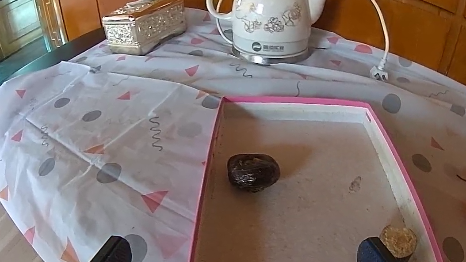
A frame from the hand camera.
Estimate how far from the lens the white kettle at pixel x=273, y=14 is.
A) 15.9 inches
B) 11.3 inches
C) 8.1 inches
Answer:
A)
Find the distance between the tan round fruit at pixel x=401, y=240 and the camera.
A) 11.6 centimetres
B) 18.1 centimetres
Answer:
B)
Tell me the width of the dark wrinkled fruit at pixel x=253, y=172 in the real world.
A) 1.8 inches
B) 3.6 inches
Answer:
A)
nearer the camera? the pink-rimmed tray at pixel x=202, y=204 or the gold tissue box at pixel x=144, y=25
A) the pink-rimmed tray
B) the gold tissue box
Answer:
A)
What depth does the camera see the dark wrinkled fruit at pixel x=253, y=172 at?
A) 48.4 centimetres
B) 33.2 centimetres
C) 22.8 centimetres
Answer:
C)
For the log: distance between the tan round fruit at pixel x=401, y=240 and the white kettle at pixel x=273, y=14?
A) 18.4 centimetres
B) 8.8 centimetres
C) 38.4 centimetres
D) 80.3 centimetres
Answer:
C)
